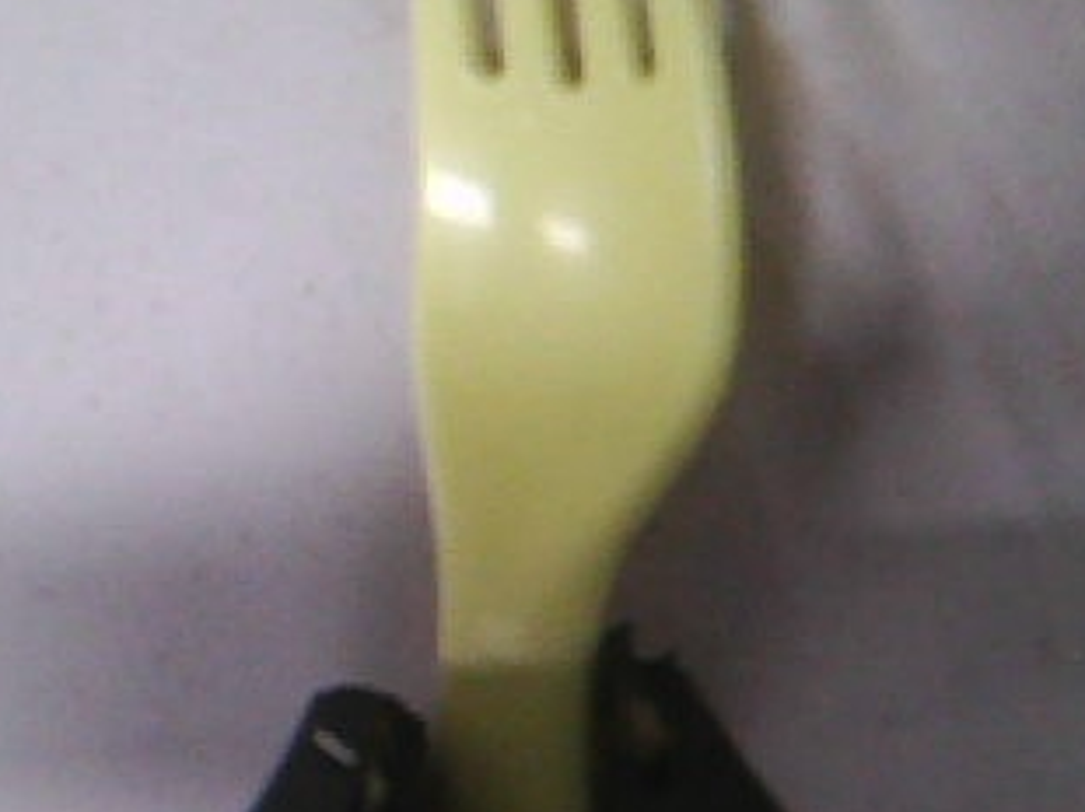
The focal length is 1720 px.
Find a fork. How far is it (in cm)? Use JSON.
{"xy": [575, 138], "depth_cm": 11.3}
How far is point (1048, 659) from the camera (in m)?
0.125
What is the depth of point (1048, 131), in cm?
12.0
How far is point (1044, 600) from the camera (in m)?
0.125
